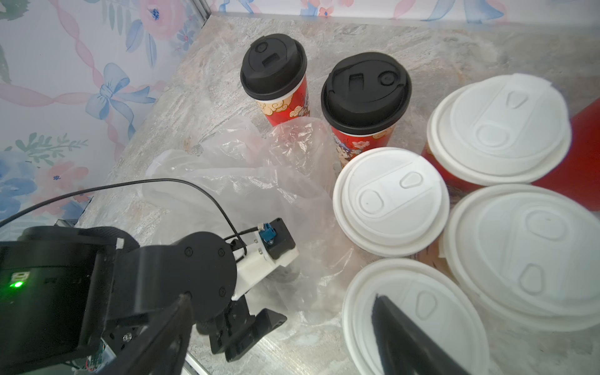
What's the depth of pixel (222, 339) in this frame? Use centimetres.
23.0 centimetres
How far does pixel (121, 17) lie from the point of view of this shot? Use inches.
21.3 inches
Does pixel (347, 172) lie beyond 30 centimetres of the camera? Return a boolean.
false
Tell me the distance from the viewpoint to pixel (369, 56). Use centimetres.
22.3 centimetres
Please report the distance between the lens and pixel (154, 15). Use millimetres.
604 millimetres
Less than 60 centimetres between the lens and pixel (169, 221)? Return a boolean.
true
